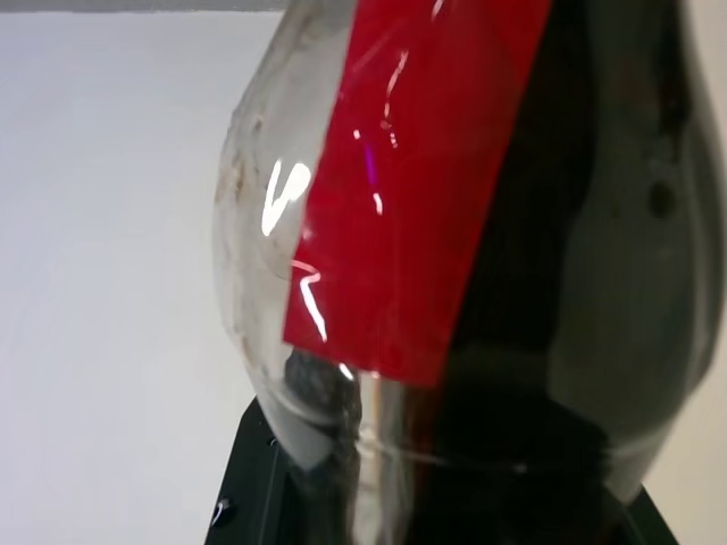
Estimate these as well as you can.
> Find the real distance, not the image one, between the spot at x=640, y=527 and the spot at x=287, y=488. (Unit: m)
0.050
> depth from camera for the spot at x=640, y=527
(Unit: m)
0.063
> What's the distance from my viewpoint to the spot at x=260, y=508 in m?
0.062
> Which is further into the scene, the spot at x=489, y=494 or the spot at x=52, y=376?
spot at x=52, y=376
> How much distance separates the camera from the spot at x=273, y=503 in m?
0.064
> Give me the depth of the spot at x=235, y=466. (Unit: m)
0.068
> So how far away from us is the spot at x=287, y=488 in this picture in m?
0.066
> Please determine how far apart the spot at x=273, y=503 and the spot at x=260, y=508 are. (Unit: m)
0.002
